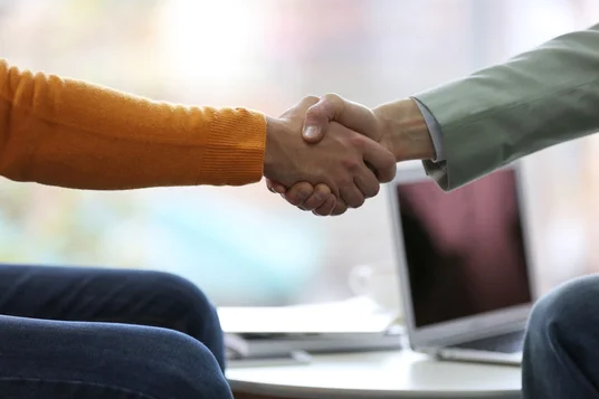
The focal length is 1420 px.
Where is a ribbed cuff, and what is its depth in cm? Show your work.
Location: (234, 148)
Endpoints: (222, 184), (247, 110)
Size in pixels = √((247 − 222)² + (184 − 110)²) = 78 px
Actual size ≈ 8.4 cm
Distance = focal length × actual size ÷ size in pixels = 1420 × 8.4 ÷ 78 = 152.9 cm
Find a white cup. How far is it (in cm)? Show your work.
Location: (378, 285)
Endpoints: (355, 266), (401, 304)
Size in pixels = √((401 − 355)² + (304 − 266)²) = 60 px
Actual size ≈ 8.1 cm
Distance = focal length × actual size ÷ size in pixels = 1420 × 8.1 ÷ 60 = 191.7 cm
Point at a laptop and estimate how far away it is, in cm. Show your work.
Location: (463, 265)
Endpoints: (420, 167), (481, 361)
Size in pixels = √((481 − 420)² + (361 − 167)²) = 203 px
Actual size ≈ 25.9 cm
Distance = focal length × actual size ÷ size in pixels = 1420 × 25.9 ÷ 203 = 181.2 cm
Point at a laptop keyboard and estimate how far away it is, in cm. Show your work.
Location: (496, 343)
Endpoints: (450, 347), (523, 341)
Size in pixels = √((523 − 450)² + (347 − 341)²) = 73 px
Actual size ≈ 9.3 cm
Distance = focal length × actual size ÷ size in pixels = 1420 × 9.3 ÷ 73 = 180.9 cm
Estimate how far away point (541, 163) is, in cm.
211.9
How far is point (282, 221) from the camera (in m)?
2.102
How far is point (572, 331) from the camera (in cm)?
132.7
